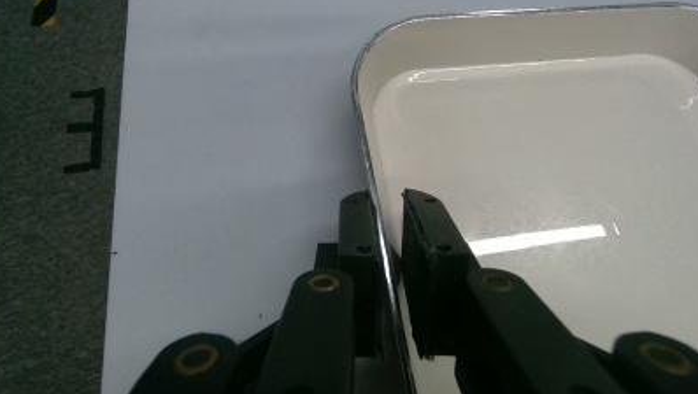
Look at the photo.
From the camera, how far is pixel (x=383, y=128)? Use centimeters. 12.7 centimeters.
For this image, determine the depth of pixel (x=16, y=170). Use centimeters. 77.9 centimeters.
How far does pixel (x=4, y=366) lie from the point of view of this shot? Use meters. 0.654 meters.
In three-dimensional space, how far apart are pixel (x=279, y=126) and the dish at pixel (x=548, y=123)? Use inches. 3.7 inches.
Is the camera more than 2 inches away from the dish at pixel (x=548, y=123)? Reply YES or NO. YES.
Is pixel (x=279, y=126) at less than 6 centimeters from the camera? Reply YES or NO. NO.
